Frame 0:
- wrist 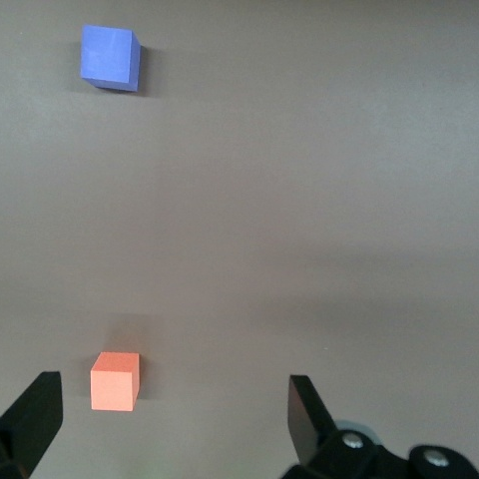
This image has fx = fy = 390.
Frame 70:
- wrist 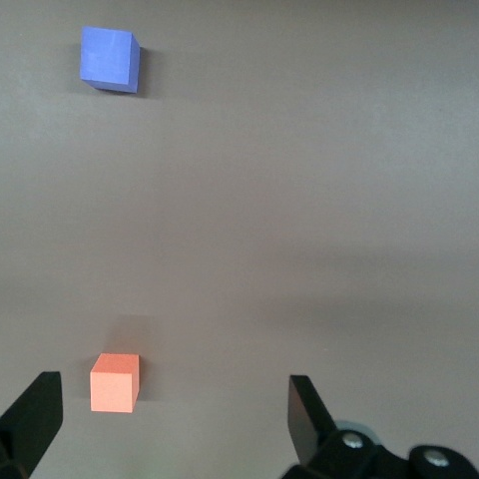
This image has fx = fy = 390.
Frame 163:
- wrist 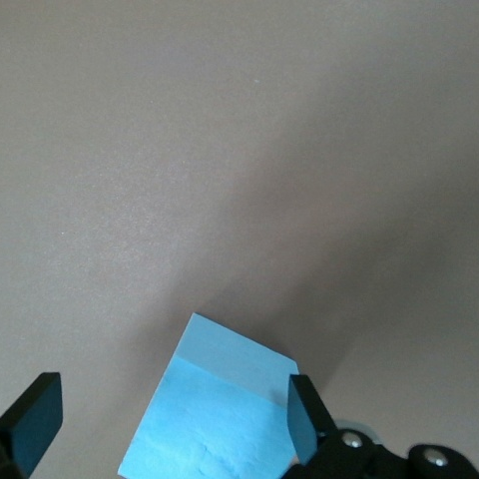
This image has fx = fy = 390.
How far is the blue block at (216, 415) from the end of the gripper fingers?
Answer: 0.023m
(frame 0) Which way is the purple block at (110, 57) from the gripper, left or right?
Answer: Left
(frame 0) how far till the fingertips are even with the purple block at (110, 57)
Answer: 0.328m
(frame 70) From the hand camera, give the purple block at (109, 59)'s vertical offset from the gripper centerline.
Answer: 0.242m up
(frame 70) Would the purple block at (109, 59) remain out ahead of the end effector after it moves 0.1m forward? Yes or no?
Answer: Yes
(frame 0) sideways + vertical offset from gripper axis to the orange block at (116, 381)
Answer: 0.112m to the left, 0.186m down
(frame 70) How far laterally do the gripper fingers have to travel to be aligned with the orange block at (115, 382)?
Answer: 0.113m to the left
